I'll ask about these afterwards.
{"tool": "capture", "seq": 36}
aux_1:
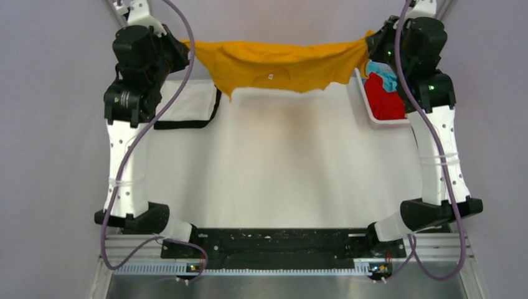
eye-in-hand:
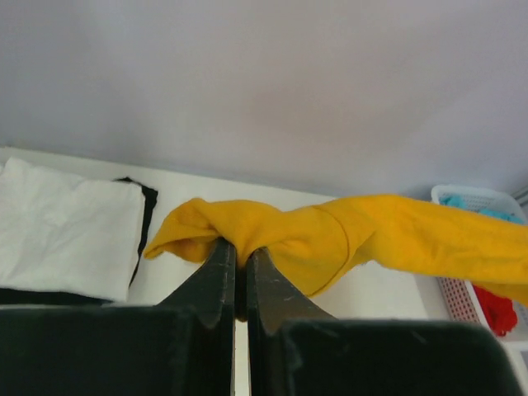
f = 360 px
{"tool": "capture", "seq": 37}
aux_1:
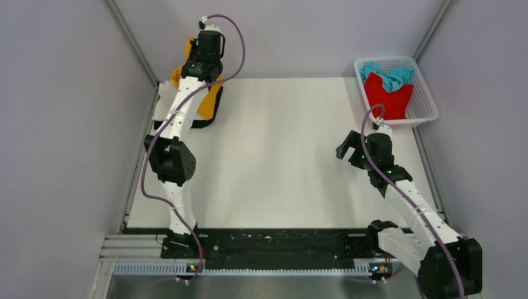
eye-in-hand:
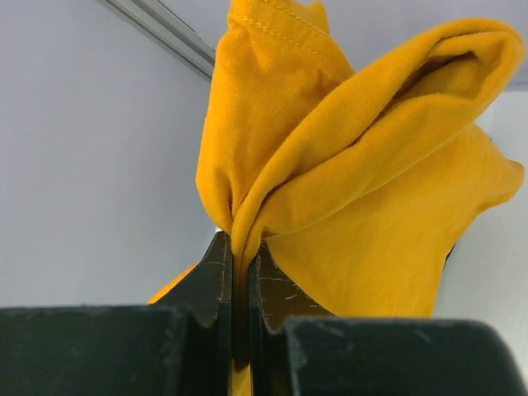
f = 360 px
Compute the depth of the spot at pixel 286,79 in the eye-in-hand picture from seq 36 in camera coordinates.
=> 560 mm.
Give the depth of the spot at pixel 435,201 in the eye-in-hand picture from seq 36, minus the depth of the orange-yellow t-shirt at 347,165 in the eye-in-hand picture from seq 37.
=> 684 mm.
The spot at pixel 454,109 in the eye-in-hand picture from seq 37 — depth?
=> 134 mm.
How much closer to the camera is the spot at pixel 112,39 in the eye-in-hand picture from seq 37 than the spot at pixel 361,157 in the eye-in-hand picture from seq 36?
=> 349 mm.
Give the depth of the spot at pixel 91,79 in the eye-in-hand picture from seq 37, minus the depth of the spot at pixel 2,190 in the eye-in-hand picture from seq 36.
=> -163 mm.
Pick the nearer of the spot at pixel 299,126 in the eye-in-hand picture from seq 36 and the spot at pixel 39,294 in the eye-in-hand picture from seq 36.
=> The spot at pixel 39,294 in the eye-in-hand picture from seq 36.
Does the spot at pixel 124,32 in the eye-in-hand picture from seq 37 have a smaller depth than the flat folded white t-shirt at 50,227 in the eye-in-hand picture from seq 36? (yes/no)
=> Yes.
